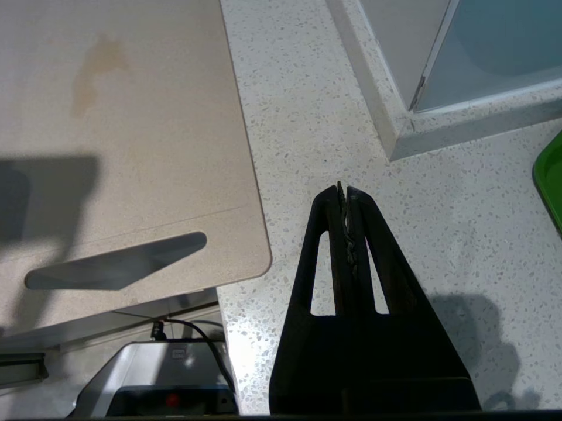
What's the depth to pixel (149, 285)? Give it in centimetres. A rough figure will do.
31 cm
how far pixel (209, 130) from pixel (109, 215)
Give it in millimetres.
117 mm
